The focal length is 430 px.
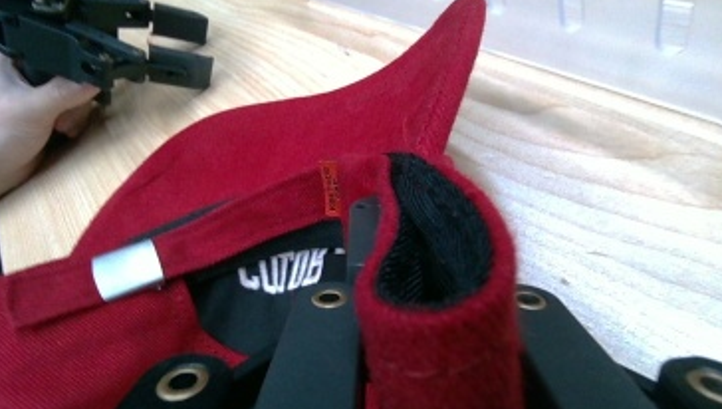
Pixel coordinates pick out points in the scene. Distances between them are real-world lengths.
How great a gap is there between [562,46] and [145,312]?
209 mm

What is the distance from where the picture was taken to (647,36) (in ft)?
0.516

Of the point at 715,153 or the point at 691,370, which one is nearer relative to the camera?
the point at 691,370

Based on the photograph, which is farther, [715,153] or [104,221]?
[104,221]

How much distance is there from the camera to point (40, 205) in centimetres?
29.9

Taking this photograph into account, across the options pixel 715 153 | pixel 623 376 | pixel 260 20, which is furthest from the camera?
pixel 260 20

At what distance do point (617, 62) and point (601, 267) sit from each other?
87 millimetres

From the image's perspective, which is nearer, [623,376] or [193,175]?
[623,376]

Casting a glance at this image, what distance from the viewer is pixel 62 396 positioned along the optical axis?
0.156 m

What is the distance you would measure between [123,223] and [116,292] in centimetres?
6.0

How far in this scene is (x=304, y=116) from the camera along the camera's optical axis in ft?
0.735

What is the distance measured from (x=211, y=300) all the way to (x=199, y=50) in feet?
0.814

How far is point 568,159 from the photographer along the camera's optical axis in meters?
0.176

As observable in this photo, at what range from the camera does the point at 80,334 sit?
0.167 m

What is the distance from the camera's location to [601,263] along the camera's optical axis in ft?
0.483

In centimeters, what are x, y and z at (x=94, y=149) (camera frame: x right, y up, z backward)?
(-19.6, 4.0, -31.9)

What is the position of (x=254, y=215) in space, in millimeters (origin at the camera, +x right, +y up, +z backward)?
(-43, -5, -177)

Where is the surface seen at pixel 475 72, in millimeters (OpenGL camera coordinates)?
(60, 69, -226)

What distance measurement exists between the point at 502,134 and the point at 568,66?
43 millimetres

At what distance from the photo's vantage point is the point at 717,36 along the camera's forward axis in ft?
0.458

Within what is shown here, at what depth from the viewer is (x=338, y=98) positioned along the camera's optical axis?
221 millimetres

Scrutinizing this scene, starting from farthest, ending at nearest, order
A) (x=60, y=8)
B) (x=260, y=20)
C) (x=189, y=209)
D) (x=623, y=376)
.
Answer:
(x=260, y=20) → (x=60, y=8) → (x=189, y=209) → (x=623, y=376)

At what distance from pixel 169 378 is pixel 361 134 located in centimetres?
15.8
